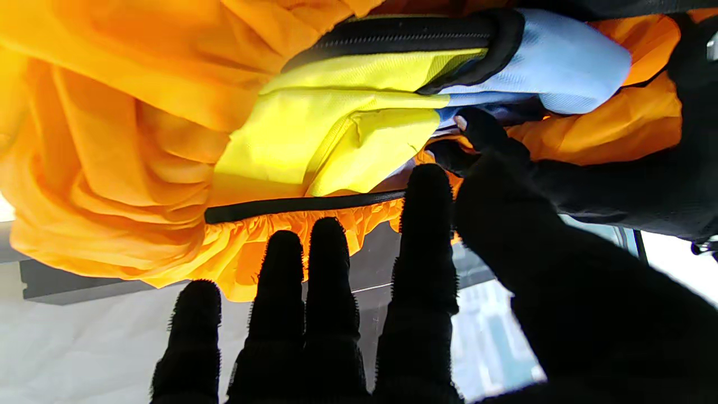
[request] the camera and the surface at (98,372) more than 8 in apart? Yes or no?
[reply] Yes.
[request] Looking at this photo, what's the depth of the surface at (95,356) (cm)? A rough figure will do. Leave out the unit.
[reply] 50
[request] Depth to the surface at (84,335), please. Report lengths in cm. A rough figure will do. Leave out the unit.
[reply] 50
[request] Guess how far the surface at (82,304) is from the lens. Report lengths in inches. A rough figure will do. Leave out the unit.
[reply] 20
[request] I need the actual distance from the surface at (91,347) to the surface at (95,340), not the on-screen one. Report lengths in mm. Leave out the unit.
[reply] 11
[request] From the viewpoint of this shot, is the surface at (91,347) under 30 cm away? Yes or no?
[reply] No.
